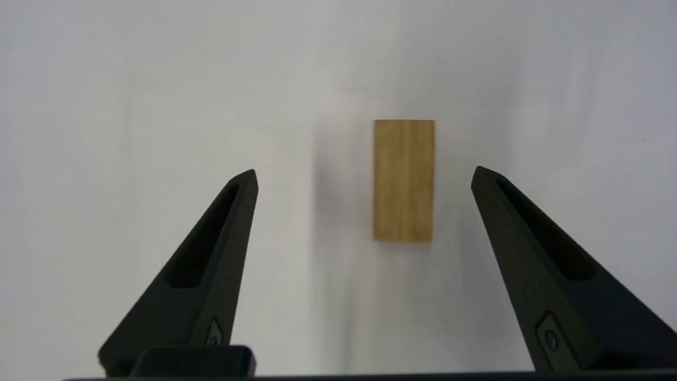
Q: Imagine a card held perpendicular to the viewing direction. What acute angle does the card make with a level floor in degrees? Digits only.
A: 8
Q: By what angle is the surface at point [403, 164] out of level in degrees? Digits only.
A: 3
